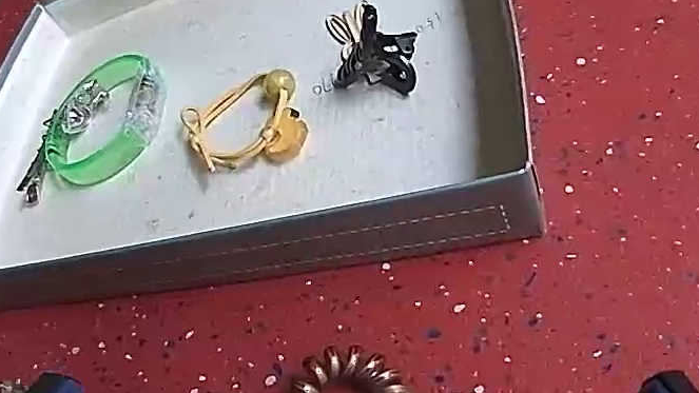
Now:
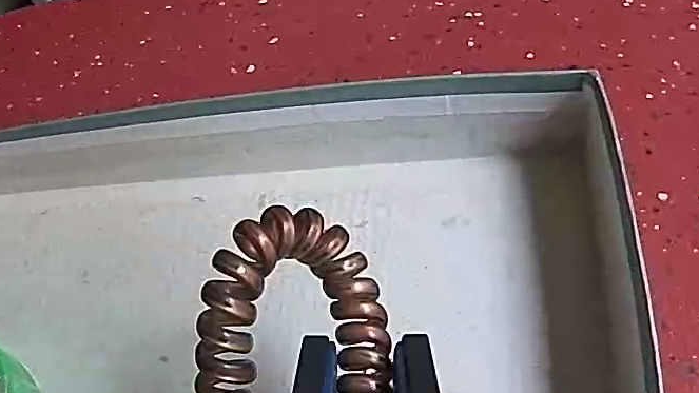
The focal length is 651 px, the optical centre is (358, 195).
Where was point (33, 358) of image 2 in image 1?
[153, 73]
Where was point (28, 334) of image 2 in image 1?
[149, 64]
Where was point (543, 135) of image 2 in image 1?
out of view
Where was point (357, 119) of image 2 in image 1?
out of view
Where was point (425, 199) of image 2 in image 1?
out of view
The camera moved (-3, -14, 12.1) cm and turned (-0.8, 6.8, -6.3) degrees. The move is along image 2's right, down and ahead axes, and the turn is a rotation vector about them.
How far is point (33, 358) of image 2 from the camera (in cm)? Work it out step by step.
Same point in image 1: (153, 73)
Lens distortion: too large to triangulate
Depth by eye: about 19.7 cm
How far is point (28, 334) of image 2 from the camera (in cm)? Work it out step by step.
Same point in image 1: (149, 64)
Lens distortion: too large to triangulate
Depth by eye: about 20.3 cm
